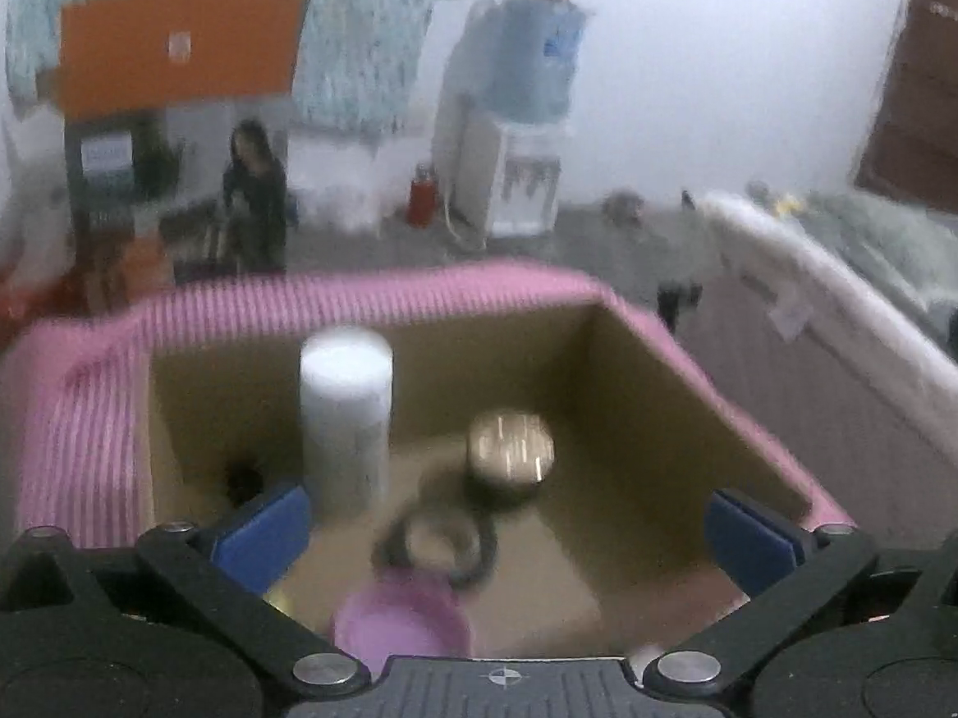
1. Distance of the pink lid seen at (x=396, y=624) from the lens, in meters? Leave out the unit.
0.301
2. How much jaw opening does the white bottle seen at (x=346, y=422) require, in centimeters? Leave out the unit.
4.9
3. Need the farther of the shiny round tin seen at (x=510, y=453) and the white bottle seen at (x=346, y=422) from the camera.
shiny round tin
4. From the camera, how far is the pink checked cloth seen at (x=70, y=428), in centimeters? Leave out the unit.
35.9
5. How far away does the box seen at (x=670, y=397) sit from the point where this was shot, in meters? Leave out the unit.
0.376
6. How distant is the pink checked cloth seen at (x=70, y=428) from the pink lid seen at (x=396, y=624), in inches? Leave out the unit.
10.9
